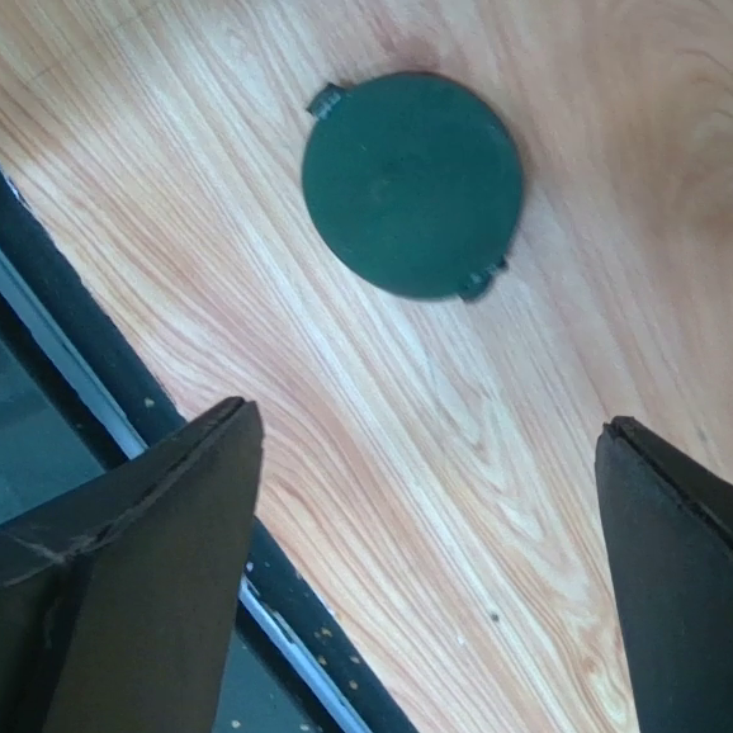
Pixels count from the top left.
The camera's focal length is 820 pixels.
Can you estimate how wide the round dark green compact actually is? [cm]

approx. 5.2 centimeters

